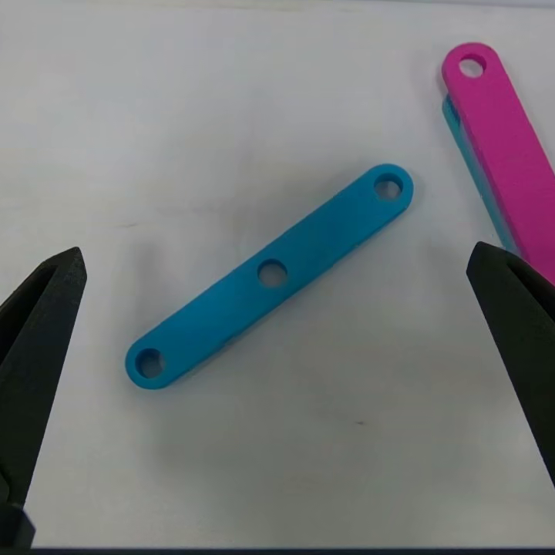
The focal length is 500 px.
(1) Which side of the blue strip @ (229, 307) needs a block so the pink strip @ (540, 220) can't slide sideways into it, left or right, from the camera's view?
Solution: Right.
(2) With pixel x increasing to the right, is the image centre's x minus the pink strip @ (540, 220)'s x-coordinate positive or negative?
Solution: Negative.
